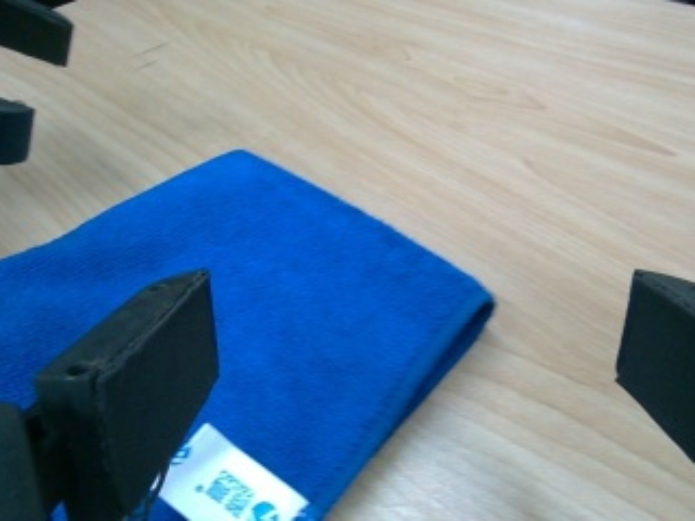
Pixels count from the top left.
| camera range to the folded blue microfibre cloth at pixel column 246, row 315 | 17.0cm |
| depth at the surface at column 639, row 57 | 29.1cm |
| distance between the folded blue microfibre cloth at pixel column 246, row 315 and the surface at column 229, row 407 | 3.4cm |
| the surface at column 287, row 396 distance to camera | 14.8cm |
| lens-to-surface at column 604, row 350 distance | 16.3cm |
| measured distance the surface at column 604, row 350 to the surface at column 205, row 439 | 13.7cm |
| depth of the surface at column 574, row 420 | 14.9cm |
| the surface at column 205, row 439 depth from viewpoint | 14.2cm |
